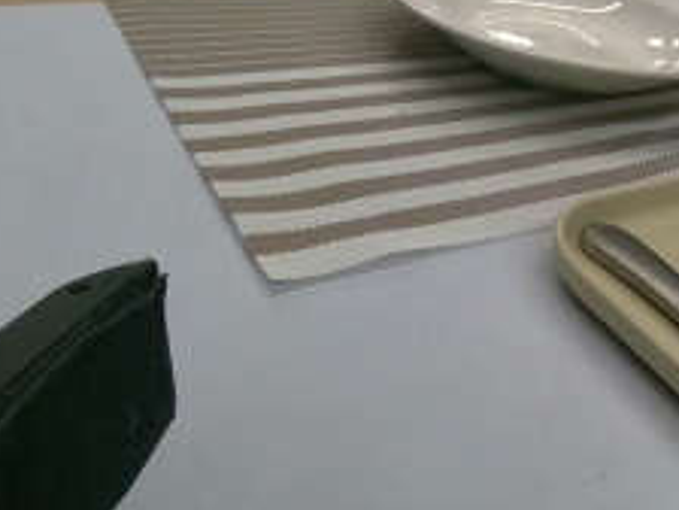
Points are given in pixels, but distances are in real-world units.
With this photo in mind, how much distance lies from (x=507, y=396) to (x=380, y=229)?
7.9 centimetres

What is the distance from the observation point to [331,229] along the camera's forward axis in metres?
0.226

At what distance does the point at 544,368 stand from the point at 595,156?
0.138m

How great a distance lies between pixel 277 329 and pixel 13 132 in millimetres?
145

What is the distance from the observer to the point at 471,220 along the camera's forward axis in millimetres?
235

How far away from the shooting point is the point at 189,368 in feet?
0.576

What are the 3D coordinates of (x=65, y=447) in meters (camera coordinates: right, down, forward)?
(-0.027, 0.019, 0.070)

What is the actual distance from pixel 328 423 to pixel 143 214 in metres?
0.104

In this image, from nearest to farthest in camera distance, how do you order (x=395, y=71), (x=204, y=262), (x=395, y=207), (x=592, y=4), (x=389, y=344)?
1. (x=389, y=344)
2. (x=204, y=262)
3. (x=395, y=207)
4. (x=395, y=71)
5. (x=592, y=4)

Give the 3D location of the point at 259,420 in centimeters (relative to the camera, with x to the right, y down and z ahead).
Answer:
(-1.9, 4.0, 16.3)

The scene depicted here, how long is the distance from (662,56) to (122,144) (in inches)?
11.58

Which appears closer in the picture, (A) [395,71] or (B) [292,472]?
(B) [292,472]

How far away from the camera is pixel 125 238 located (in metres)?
0.217

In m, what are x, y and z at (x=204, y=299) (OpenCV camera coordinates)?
(-0.038, 0.013, 0.197)

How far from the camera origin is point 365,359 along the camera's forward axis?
180 millimetres

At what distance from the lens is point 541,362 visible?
7.12 inches

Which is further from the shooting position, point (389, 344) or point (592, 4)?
point (592, 4)

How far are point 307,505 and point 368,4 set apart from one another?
1.131 feet

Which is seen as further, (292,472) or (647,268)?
(647,268)

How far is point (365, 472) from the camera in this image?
0.501 feet

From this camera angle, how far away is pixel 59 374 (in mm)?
68

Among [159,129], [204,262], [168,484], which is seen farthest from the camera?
[159,129]

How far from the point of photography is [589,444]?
15.9cm
